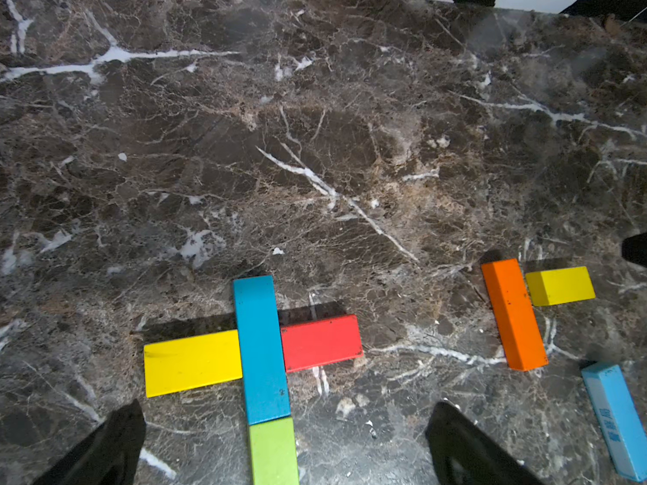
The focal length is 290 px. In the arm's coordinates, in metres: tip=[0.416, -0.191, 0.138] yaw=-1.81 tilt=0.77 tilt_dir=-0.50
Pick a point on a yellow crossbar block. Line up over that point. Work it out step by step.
Yellow crossbar block: pixel (185, 364)
Where the gripper would land: (243, 376)
Offset right in the image ≈ -0.037 m
Offset up in the image ≈ 0.007 m
Image right, in the arm's axes = (cos(yaw), sin(yaw)) = (cos(-1.81), sin(-1.81)) = (-0.237, -0.972)
Image up, in the arm's axes = (-sin(yaw), cos(yaw)) = (0.972, -0.237)
Move = offset right × image right + offset up × image up = -0.037 × (-0.237, -0.972) + 0.007 × (0.972, -0.237) = (0.016, 0.034) m
Goal = tip + move = (0.416, -0.191) + (0.016, 0.034) = (0.432, -0.157) m
Length of the move = √(0.016² + 0.034²) = 0.038 m
Lined up before the move (within 0.02 m)? 0.038 ≥ 0.02, so no
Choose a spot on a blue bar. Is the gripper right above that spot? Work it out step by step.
Blue bar: pixel (259, 333)
Where the gripper would land: (243, 376)
Offset right in the image ≈ 0.011 m
Offset up in the image ≈ 0.025 m
Image right, in the arm's axes = (cos(yaw), sin(yaw)) = (cos(-1.81), sin(-1.81)) = (-0.237, -0.972)
Image up, in the arm's axes = (-sin(yaw), cos(yaw)) = (0.972, -0.237)
Move = offset right × image right + offset up × image up = 0.011 × (-0.237, -0.972) + 0.025 × (0.972, -0.237) = (0.022, -0.017) m
Goal = tip + move = (0.416, -0.191) + (0.022, -0.017) = (0.438, -0.208) m
Length of the move = √(0.022² + (-0.017)²) = 0.028 m
Lined up (within 0.02 m)? 0.028 ≥ 0.02, so no
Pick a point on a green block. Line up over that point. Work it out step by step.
Green block: pixel (271, 436)
Where the gripper would land: (243, 376)
Offset right in the image ≈ 0.020 m
Offset up in the image ≈ -0.035 m
Image right, in the arm's axes = (cos(yaw), sin(yaw)) = (cos(-1.81), sin(-1.81)) = (-0.237, -0.972)
Image up, in the arm's axes = (-sin(yaw), cos(yaw)) = (0.972, -0.237)
Move = offset right × image right + offset up × image up = 0.020 × (-0.237, -0.972) + (-0.035) × (0.972, -0.237) = (-0.039, -0.011) m
Goal = tip + move = (0.416, -0.191) + (-0.039, -0.011) = (0.377, -0.202) m
Length of the move = √((-0.039)² + (-0.011)²) = 0.041 m
Lined up before the move (within 0.02 m)? 0.041 ≥ 0.02, so no
